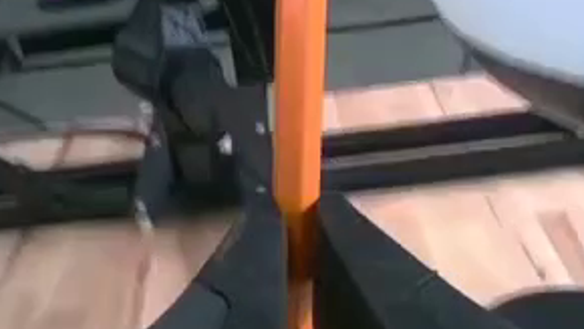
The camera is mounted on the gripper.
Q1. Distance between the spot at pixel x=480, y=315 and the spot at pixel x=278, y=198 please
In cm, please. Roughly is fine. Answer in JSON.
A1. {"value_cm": 4}

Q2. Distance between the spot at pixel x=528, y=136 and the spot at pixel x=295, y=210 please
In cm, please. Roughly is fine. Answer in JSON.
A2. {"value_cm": 57}

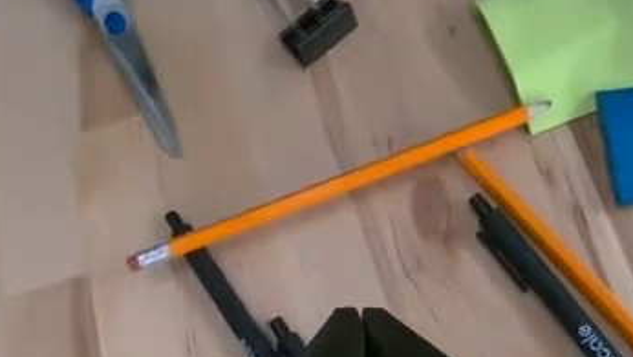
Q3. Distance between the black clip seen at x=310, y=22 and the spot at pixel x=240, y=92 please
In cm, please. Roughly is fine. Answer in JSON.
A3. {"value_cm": 5}

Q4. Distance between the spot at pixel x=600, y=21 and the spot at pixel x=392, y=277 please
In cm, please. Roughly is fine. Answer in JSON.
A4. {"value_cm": 14}

